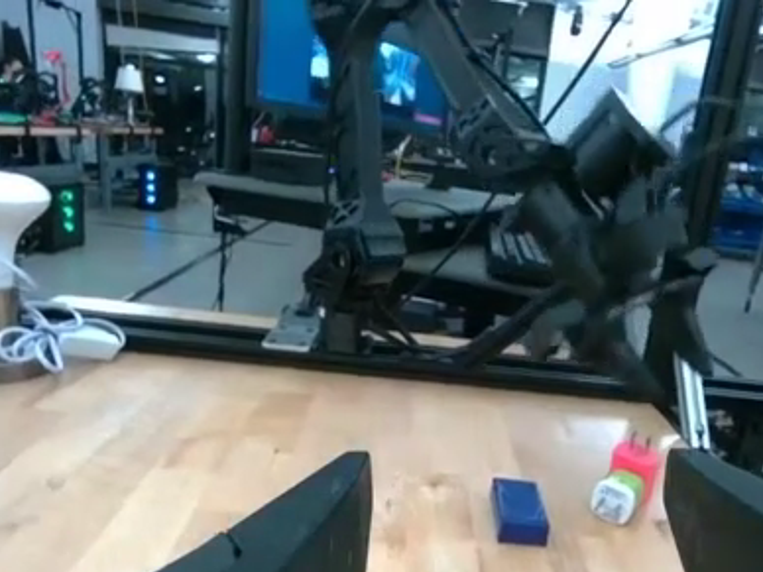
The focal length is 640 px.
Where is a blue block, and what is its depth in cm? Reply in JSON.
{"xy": [516, 510], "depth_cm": 44.2}
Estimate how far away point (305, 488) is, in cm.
8.9
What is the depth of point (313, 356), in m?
0.683
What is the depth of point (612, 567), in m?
0.422
